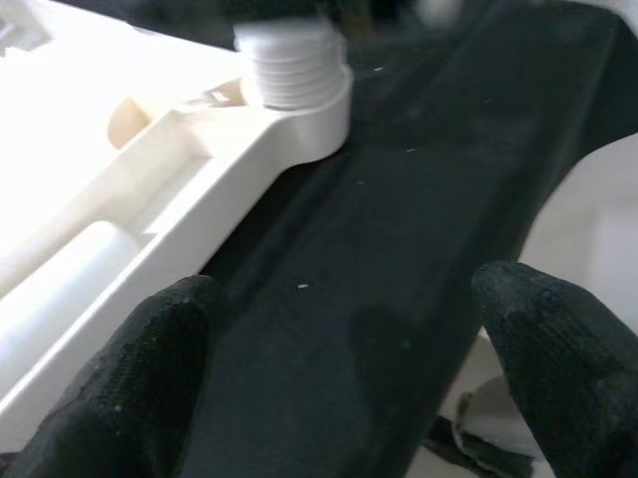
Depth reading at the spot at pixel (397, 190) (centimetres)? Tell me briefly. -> Maybe 23 centimeters.
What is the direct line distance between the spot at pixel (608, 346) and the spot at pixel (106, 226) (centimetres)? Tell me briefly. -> About 19 centimeters, straight-line.
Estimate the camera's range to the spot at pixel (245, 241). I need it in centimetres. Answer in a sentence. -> It's about 21 centimeters away.
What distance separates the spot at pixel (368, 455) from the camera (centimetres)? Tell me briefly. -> 16 centimeters, roughly.
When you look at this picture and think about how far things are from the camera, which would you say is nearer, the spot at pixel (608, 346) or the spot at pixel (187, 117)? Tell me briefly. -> Should be the spot at pixel (608, 346).
